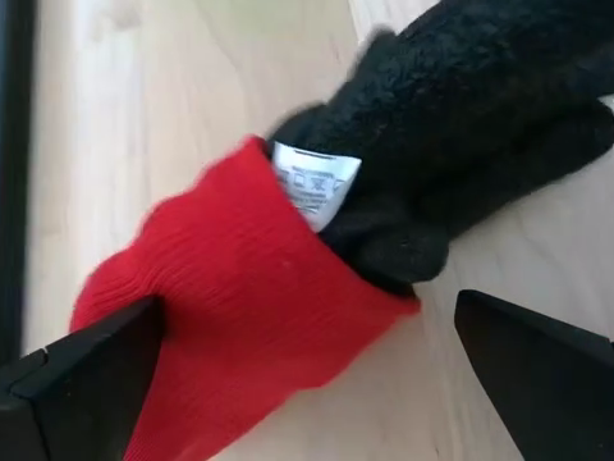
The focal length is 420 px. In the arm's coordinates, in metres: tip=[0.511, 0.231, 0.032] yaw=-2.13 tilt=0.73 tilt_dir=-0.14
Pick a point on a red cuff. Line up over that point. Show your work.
Red cuff: at (241, 307)
Going straight down, the gripper lands at: (306, 306)
Gap right in the image ≈ -0.009 m
Gap up in the image ≈ -0.002 m
Image right, in the arm's axes = (cos(yaw), sin(yaw)) = (cos(-2.13), sin(-2.13)) = (-0.531, -0.848)
Image up, in the arm's axes = (-sin(yaw), cos(yaw)) = (0.848, -0.531)
Move = gap right × image right + gap up × image up = -0.009 × (-0.531, -0.848) + (-0.002) × (0.848, -0.531) = (0.003, 0.009) m
New position = tip + move = (0.511, 0.231) + (0.003, 0.009) = (0.514, 0.240) m
Distance to move = √(0.003² + 0.009²) = 0.009 m
Lined up before the move (within 0.02 m)? 0.009 < 0.02, so yes
